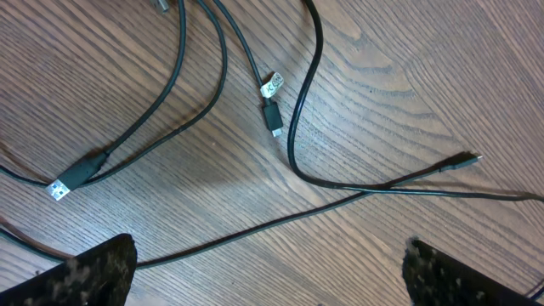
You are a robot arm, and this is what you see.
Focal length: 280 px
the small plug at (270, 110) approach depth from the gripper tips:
13 cm.
